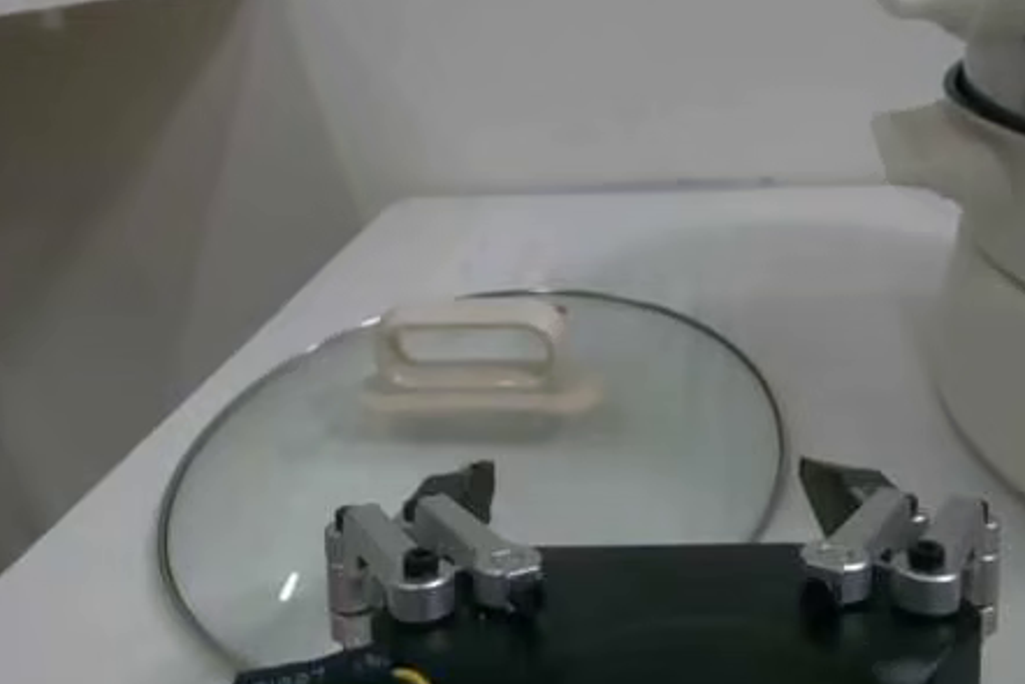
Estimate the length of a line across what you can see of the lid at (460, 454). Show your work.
Real span ≈ 29.0 cm
Endpoints: (159, 535), (759, 374)
Span in the image = √((759 − 159)² + (535 − 374)²) = 621 px
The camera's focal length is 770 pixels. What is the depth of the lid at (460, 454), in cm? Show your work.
Distance = focal length × real span ÷ span in the image = 770 × 29.0 ÷ 621 = 36.0 cm
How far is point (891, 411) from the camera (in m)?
0.369
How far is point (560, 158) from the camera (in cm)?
67.3
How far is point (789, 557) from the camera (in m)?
0.167
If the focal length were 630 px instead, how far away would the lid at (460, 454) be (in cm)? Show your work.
Distance = focal length × real span ÷ span in the image = 630 × 29.0 ÷ 621 = 29.4 cm
